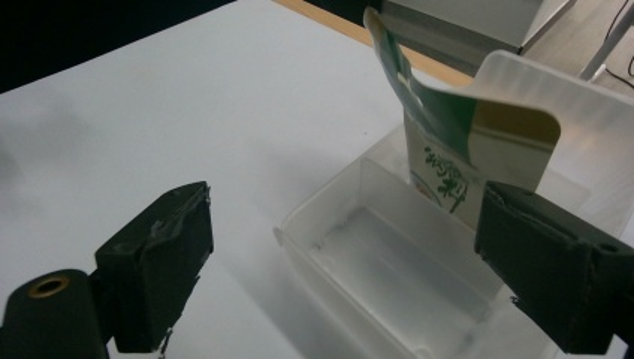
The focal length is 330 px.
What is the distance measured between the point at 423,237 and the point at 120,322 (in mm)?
215

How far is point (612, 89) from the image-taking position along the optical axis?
1.372 meters

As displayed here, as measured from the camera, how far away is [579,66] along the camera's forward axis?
1.475m

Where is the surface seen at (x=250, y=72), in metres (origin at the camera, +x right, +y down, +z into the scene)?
(-0.081, -0.134, 0.404)

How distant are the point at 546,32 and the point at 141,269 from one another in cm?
216.1

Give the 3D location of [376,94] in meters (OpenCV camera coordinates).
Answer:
(0.069, -0.097, 0.370)

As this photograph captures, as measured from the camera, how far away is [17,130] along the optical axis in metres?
0.352

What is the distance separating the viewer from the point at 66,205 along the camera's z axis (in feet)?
0.952

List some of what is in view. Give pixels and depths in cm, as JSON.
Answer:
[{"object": "green-and-white printed carton", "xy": [449, 141], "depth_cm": 14.4}]

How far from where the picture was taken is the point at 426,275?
24.0 centimetres

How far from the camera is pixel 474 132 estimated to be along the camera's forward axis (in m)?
0.126

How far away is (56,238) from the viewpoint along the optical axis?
0.270 metres

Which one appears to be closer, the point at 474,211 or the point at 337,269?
the point at 474,211

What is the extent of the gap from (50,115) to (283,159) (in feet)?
0.919

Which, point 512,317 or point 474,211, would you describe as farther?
point 512,317

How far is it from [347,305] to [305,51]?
34.1 centimetres

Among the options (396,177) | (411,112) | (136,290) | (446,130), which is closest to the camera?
(136,290)

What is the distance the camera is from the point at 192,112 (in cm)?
36.1
